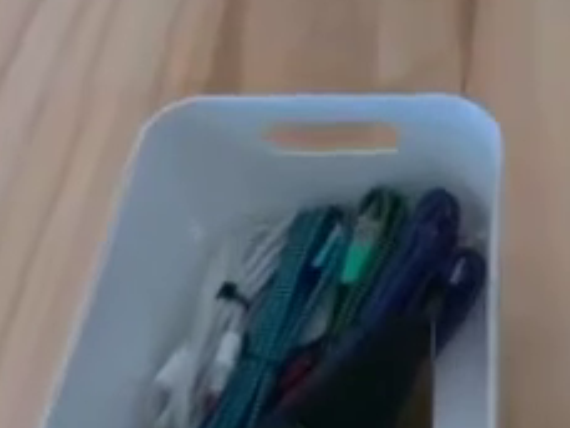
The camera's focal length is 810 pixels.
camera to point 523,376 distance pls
Point 523,376 sits 12.7 in from the camera.
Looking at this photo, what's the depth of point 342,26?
The camera is separated from point 342,26 by 18.6 in.
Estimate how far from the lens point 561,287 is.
The distance from the camera to point 561,287 is 13.5 in.
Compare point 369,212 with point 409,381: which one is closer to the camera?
From the camera's viewpoint, the closer of point 369,212 and point 409,381 is point 409,381.
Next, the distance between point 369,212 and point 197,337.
Point 369,212 and point 197,337 sit about 3.3 in from each other.
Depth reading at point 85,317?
From the viewpoint of this photo, point 85,317 is 11.4 in away.
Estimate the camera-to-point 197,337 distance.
Measured from the camera, point 197,337 is 12.8 in away.
